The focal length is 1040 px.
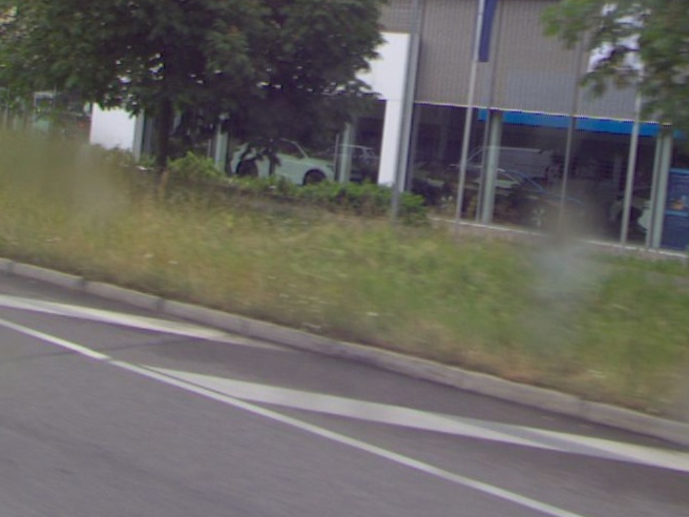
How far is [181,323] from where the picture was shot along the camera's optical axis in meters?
8.94

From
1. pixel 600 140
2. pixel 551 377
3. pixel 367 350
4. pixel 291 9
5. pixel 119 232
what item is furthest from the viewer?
pixel 600 140

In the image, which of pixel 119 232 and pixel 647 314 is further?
pixel 119 232

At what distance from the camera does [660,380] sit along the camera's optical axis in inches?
306

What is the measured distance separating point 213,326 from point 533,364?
274 cm

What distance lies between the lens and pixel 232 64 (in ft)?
46.2

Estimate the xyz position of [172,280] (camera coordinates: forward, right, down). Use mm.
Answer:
(9873, -1616, 189)

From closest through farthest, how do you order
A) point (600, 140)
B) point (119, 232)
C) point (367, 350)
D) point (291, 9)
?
1. point (367, 350)
2. point (119, 232)
3. point (291, 9)
4. point (600, 140)

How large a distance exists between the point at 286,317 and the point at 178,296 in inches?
46.0

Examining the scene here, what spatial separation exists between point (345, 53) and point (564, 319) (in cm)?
744

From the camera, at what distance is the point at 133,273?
10041 mm

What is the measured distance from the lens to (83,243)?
11130 millimetres

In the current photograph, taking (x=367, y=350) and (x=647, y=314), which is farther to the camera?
(x=647, y=314)

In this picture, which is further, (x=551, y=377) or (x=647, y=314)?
(x=647, y=314)

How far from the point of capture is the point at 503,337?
338 inches

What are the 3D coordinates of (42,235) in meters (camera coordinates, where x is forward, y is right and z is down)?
(11.42, -3.30, -0.24)

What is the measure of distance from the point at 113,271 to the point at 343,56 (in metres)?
6.40

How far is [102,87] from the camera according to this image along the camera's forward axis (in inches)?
705

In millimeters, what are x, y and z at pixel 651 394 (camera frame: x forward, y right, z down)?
(7546, 2230, 943)

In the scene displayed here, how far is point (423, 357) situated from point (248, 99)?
7689mm

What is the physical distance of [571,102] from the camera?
2647 cm

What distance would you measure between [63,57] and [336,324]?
7.24 meters

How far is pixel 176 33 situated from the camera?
48.3ft
